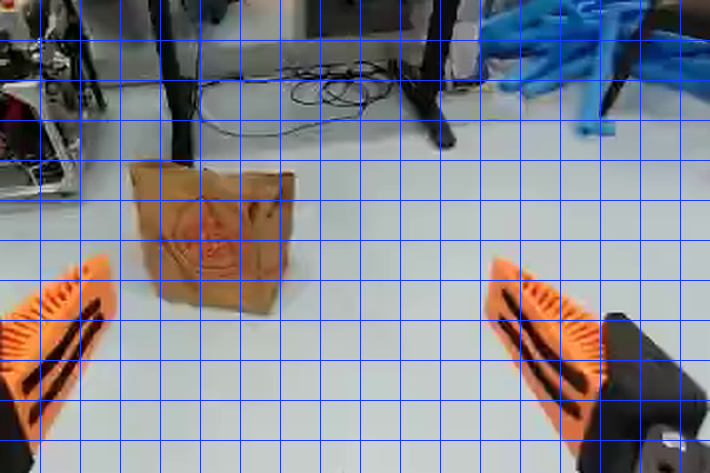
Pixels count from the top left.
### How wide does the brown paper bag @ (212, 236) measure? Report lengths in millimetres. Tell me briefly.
Roughly 346 mm.

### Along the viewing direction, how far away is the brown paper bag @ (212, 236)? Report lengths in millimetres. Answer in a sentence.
It's roughly 1077 mm from the lens.

